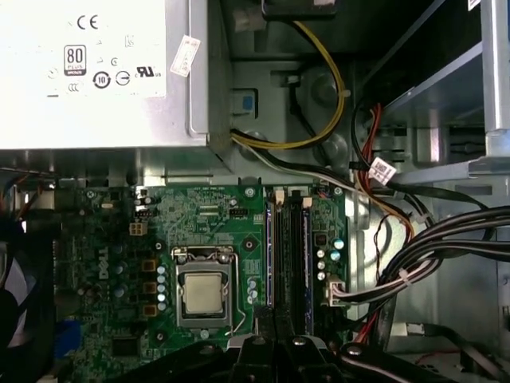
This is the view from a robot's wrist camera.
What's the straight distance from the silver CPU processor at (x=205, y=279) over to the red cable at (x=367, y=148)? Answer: ~159 millimeters
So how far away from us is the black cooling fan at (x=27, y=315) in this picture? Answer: ~193 millimeters
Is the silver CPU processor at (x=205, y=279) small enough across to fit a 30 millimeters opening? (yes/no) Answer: No
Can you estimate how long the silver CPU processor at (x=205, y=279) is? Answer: ~66 millimeters
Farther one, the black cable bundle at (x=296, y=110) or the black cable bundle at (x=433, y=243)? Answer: The black cable bundle at (x=296, y=110)
